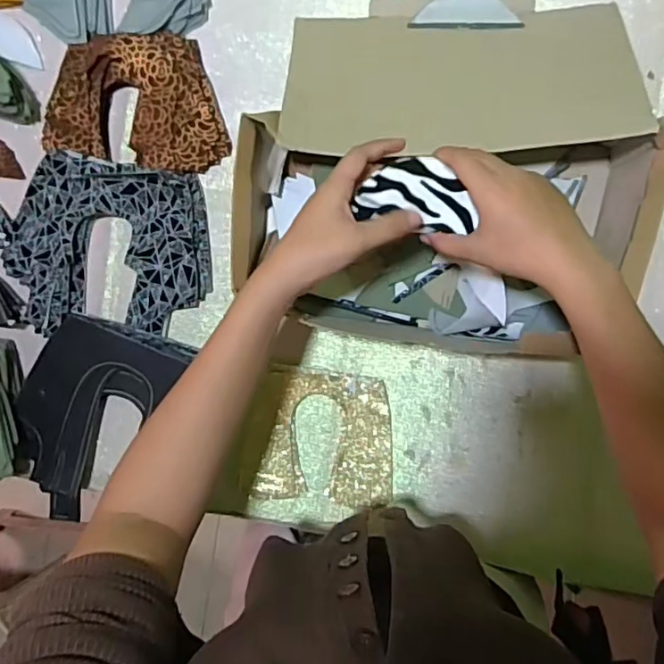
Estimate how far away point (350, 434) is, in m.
0.578
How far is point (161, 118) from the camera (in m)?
0.567
